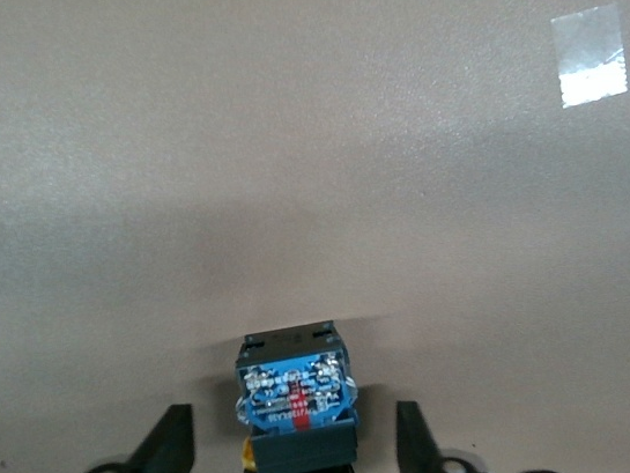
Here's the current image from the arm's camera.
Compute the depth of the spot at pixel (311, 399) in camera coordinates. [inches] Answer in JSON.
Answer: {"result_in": 5.4}
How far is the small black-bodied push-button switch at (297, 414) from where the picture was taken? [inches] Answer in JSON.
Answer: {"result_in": 5.4}
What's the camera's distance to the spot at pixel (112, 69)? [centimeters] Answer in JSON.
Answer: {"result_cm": 14.3}
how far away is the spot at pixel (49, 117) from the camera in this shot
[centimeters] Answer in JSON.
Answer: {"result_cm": 14.4}
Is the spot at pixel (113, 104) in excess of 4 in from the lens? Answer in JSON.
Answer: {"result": true}
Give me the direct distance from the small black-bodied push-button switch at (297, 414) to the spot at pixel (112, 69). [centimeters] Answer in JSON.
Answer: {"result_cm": 12.2}
